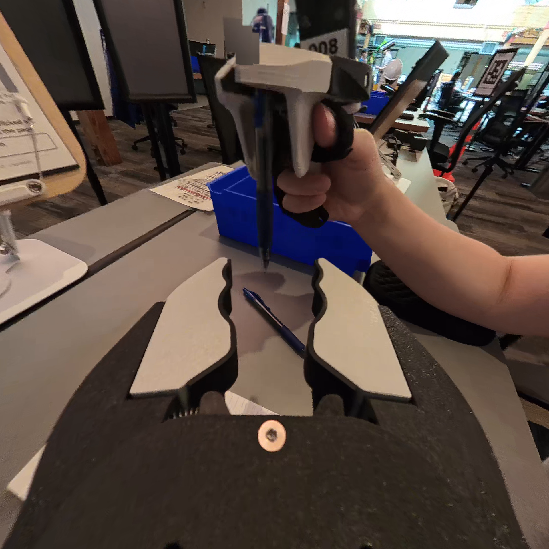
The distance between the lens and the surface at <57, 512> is 4 centimeters.
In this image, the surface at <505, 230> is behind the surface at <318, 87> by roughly 205 centimeters.
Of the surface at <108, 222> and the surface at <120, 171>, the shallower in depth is the surface at <108, 222>.
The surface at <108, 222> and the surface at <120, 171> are 262 centimeters apart.
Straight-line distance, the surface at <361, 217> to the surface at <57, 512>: 26 centimeters.
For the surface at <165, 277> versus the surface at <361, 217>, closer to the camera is the surface at <361, 217>.
